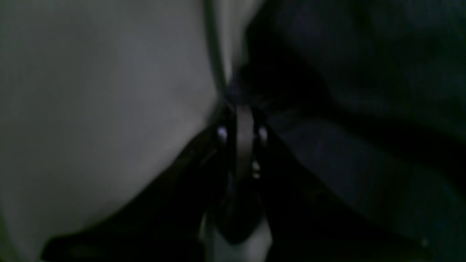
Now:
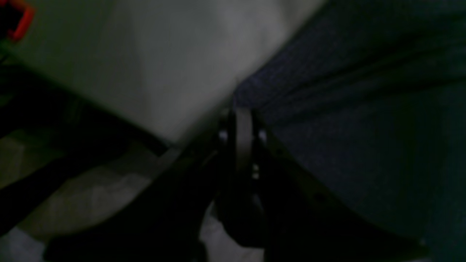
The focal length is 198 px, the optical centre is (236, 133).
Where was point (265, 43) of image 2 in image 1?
[137, 153]
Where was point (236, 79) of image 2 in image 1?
[94, 216]
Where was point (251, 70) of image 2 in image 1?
[119, 198]
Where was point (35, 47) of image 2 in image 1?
out of view
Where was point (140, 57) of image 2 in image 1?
out of view
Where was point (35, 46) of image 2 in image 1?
out of view
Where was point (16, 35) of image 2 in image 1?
out of view
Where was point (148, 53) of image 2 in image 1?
out of view
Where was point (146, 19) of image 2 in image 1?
out of view
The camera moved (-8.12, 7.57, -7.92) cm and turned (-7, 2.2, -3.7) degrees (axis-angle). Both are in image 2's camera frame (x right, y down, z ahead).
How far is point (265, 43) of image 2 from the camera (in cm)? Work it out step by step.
In image 1: (137, 153)
Lens distortion: small
Corrected for the turn = (137, 153) rotated by (7, -2.2, 3.7) degrees = (127, 122)
Parallax in x = 127 − 265 = -138 px
Pixels from centre = 127 − 236 = -109 px
Depth = (focal length × move right − pixels from centre × move ahead) / parallax = (198 × (-8.12) − (-109) × (-7.92)) / (-138) = (-1607.76 − 863.28) / (-138) = -2471.04 / (-138) = 17.9 cm
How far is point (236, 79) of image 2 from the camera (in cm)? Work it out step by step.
In image 1: (94, 216)
Lens distortion: small
Corrected for the turn = (94, 216) rotated by (7, -2.2, 3.7) degrees = (84, 181)
Parallax in x = 84 − 236 = -152 px
Pixels from centre = 84 − 236 = -152 px
Depth = (focal length × move right − pixels from centre × move ahead) / parallax = (198 × (-8.12) − (-152) × (-7.92)) / (-152) = (-1607.76 − 1203.84) / (-152) = -2811.6 / (-152) = 18.5 cm
